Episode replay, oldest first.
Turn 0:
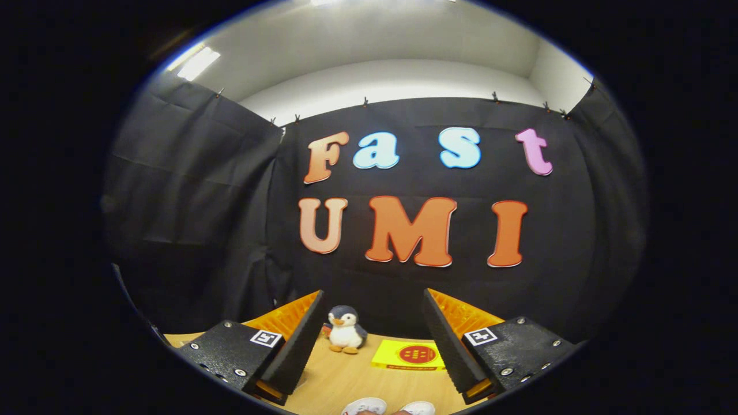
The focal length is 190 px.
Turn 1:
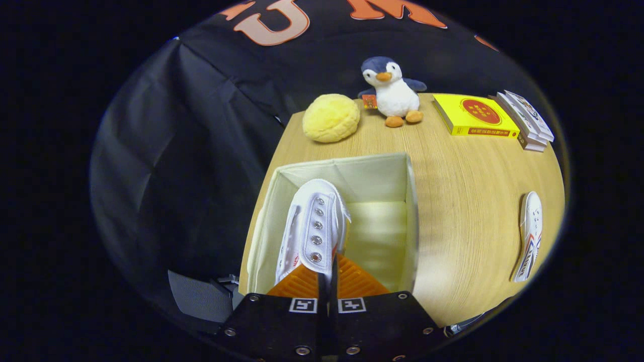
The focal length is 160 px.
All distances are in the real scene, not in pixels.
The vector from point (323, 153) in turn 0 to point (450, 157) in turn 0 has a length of 27.3 in.
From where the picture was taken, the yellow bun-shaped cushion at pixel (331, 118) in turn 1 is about 14.0 in away.
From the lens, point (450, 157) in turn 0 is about 29.8 in away.
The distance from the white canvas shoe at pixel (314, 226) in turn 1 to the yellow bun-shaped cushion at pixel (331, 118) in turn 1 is 12.3 in.
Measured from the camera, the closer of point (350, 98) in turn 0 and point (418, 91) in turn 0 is point (418, 91) in turn 0.
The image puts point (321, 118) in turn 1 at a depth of 14.2 in.
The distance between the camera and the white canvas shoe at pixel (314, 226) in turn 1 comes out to 5.4 in.
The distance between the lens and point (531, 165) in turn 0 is 24.1 in.
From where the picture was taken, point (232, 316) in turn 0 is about 27.2 in away.
